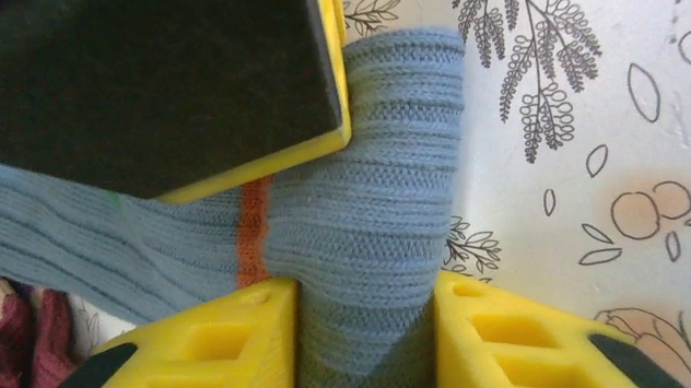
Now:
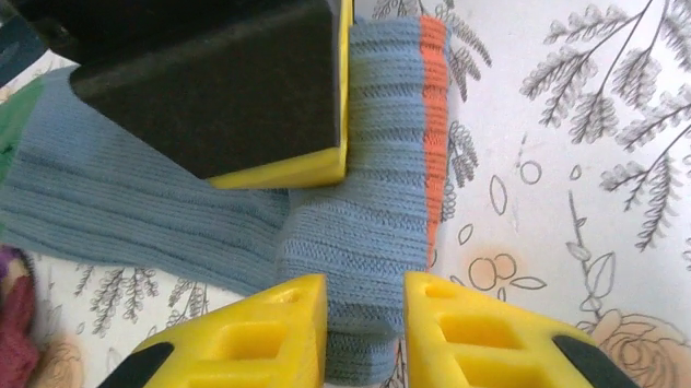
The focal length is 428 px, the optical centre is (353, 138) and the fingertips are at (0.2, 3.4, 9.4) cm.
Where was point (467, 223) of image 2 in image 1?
[597, 144]
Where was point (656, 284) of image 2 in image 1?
out of view
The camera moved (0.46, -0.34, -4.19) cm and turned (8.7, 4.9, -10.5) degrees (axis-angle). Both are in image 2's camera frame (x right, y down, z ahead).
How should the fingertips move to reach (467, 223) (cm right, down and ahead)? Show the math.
Same point in image 1: (597, 144)
Lens distortion: small
With the camera's turn undone = (597, 144) rotated by (-8.7, -4.9, 10.5) degrees = (544, 248)
Disparity in x = 544 - 467 = 77 px
Pixels from centre = 544 - 353 = 191 px
Depth = (focal length × move right - pixels from centre × move ahead) / disparity = (428 × 0.46 - 191 × (-4.19)) / 77 = (196.88 - (-800.29)) / 77 = 997.17 / 77 = 13.0 cm
Right of the camera = (x - centre x) × depth / focal length = (467 - 353) × 13.0 / 428 = 3.5 cm
Down from the camera = (y - centre y) × depth / focal length = (223 - 138) × 13.0 / 428 = 2.6 cm
Offset = (right, down, depth) - fingertips = (3.5, 2.6, 13.0) - (0.2, 3.4, 9.4) = (3.3, -0.8, 3.6) cm
Between the fingers? no
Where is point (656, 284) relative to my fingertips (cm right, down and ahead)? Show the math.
Same point in image 1: out of view, so can't triangulate
Depth by eye ≈ 10.6 cm
Right of the camera = (x - centre x) × depth / focal length = (656 - 353) × 10.6 / 428 = 7.5 cm
Down from the camera = (y - centre y) × depth / focal length = (284 - 138) × 10.6 / 428 = 3.6 cm
Offset = (right, down, depth) - fingertips = (7.5, 3.6, 10.6) - (0.2, 3.4, 9.4) = (7.3, 0.2, 1.2) cm
Between the fingers? no
